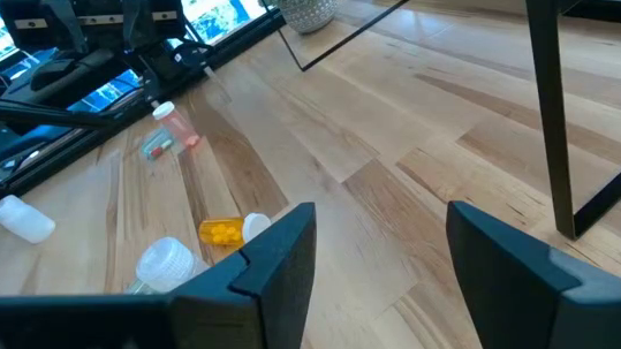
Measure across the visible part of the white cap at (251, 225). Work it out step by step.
Physical size ≈ 2.2 cm
Edges: (242, 232), (265, 215)
Size in pixels = √((265 - 242)² + (232 - 215)²) = 29 px
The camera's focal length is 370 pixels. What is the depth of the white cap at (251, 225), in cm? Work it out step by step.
Distance = focal length · physical size / size in pixels = 370 · 2.2 / 29 = 28.1 cm
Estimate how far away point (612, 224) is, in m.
0.204
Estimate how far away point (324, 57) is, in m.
0.520
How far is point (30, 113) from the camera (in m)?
0.577
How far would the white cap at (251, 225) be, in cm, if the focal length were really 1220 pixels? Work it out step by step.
Distance = focal length · physical size / size in pixels = 1220 · 2.2 / 29 = 92.6 cm
